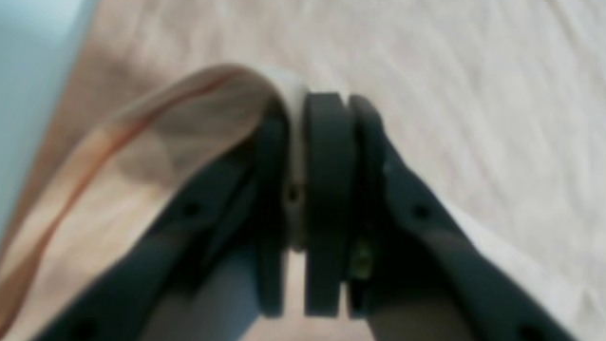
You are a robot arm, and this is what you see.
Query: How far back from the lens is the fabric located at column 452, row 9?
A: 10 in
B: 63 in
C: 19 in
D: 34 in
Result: A
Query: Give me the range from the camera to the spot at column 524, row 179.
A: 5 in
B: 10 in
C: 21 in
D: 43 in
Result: B
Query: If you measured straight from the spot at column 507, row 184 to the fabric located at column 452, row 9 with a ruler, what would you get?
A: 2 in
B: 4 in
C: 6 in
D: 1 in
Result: B
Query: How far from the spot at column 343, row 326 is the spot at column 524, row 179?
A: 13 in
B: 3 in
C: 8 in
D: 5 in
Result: D
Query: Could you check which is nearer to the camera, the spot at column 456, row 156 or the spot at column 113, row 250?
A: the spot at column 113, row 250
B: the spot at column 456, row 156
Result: A
